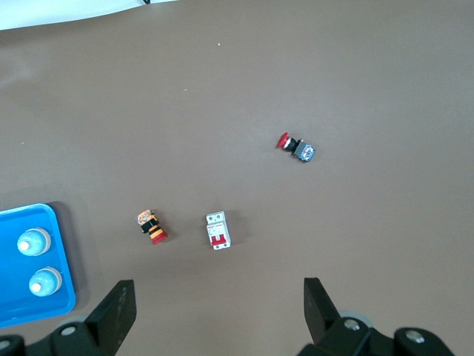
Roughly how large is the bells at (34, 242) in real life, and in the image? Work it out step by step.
True size ≈ 6.2 cm
Edge pixels: (34, 228), (34, 256)
Size in pixels = 256 - 228 = 28 px
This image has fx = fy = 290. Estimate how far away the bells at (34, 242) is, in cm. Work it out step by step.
Depth = focal length · true size / size in pixels = 290 · 6.2 / 28 = 64.2 cm
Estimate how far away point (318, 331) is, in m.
0.122
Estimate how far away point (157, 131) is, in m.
0.662
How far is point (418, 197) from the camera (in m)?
0.652
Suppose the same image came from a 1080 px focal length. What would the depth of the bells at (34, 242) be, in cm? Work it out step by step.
Depth = focal length · true size / size in pixels = 1080 · 6.2 / 28 = 239.1 cm
